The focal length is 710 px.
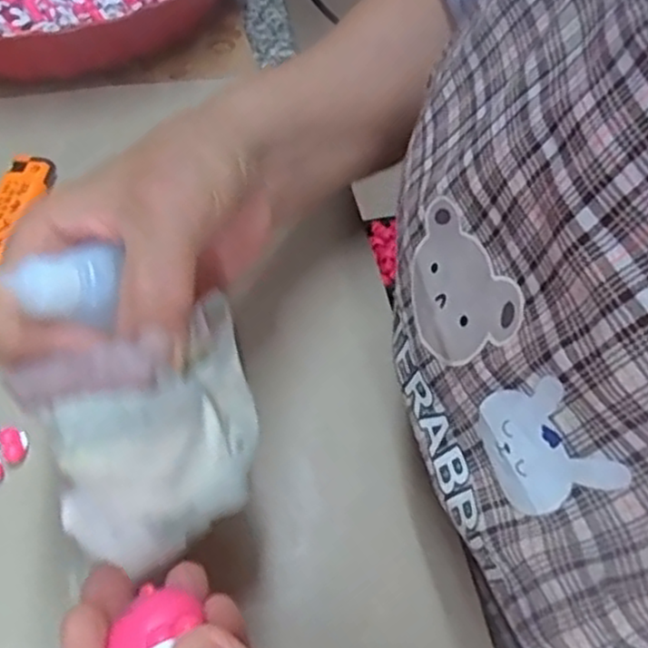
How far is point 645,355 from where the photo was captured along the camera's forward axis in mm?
160

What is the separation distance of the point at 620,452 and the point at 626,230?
52 millimetres

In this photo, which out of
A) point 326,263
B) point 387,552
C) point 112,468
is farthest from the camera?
point 326,263

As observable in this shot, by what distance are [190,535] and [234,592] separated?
5.5 centimetres

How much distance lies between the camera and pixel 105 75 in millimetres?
419

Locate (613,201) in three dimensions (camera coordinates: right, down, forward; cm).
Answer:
(6.3, -2.7, 16.1)

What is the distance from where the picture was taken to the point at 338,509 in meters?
0.283

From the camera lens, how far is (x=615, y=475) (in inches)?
7.05

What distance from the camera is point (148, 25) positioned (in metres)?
0.387

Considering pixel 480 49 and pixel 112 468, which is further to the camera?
pixel 480 49

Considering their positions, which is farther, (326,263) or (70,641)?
(326,263)

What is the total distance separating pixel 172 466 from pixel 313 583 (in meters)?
0.097

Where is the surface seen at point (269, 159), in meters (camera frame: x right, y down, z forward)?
(-0.020, -0.061, 0.261)

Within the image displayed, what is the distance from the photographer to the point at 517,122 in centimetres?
19.0

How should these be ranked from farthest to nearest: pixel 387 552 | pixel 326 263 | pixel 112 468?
pixel 326 263 → pixel 387 552 → pixel 112 468

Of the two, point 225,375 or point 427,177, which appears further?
point 427,177

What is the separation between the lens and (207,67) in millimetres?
443

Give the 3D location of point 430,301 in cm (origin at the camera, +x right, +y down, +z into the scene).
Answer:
(3.3, -0.7, 22.5)

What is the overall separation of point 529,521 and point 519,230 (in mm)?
76

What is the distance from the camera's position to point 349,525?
28.0 cm

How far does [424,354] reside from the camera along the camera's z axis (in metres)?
0.228

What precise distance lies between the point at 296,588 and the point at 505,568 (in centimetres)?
9.4
